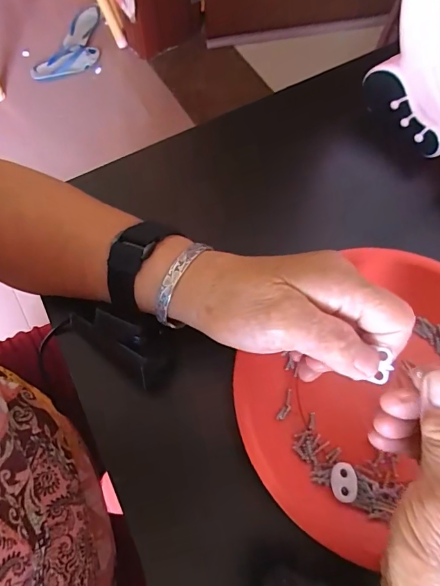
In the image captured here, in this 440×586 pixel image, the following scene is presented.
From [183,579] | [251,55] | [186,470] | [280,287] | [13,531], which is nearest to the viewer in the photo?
[280,287]

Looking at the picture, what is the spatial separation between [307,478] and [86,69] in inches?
60.06

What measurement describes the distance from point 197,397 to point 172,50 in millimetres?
1448

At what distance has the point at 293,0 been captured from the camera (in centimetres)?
148.3

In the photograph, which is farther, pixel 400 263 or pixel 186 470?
pixel 186 470

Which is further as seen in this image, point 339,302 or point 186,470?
point 186,470

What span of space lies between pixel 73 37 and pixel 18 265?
1.50 metres

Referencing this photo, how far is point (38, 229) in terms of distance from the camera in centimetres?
25.7

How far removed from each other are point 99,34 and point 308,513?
65.64 inches

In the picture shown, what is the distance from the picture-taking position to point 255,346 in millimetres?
215

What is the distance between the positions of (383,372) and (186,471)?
8.82 inches

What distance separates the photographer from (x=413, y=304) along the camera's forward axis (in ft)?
1.07

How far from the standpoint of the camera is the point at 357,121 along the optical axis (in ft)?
1.31

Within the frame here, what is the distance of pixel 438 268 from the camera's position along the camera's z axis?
12.31 inches

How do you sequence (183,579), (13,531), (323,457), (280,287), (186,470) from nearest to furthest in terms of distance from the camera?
(280,287)
(13,531)
(323,457)
(183,579)
(186,470)

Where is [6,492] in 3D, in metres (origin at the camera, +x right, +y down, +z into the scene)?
(-0.131, 0.121, 0.248)

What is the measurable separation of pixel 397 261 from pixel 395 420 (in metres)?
0.13

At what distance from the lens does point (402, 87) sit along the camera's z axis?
0.35 metres

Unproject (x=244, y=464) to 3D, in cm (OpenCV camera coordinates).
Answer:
(1.7, 14.6, 37.4)

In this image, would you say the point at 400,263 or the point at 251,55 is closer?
the point at 400,263

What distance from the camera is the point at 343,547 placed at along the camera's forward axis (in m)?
0.26

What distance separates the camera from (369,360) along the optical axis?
22.0 cm

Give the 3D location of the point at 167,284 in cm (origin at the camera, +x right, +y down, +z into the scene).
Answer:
(-3.1, -0.6, 23.4)
